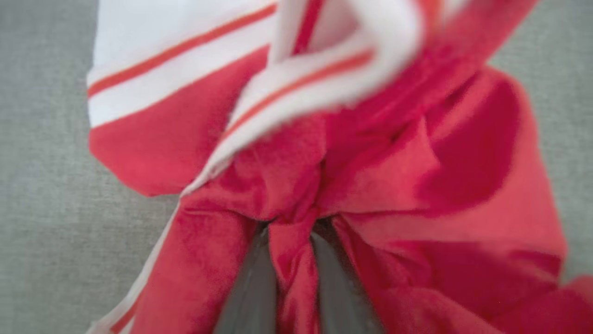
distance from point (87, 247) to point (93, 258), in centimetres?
Approx. 0.7 centimeters
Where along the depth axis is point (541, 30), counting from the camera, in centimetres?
Approx. 12.0 centimeters
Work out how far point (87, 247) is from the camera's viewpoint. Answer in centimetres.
Approx. 10.6 centimeters
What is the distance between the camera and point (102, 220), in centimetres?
Approx. 10.9 centimeters
